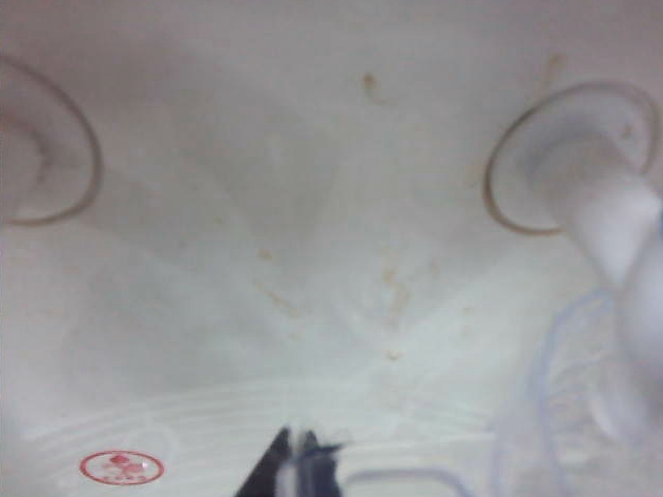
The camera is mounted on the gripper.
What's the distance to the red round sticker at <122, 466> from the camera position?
0.149 meters, roughly.
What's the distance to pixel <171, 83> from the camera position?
0.077 meters, roughly.
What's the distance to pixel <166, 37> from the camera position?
0.073 meters, roughly.
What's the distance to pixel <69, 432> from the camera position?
0.135 meters, roughly.
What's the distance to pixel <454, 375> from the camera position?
0.141 meters, roughly.
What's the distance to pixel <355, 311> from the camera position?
0.118 meters, roughly.
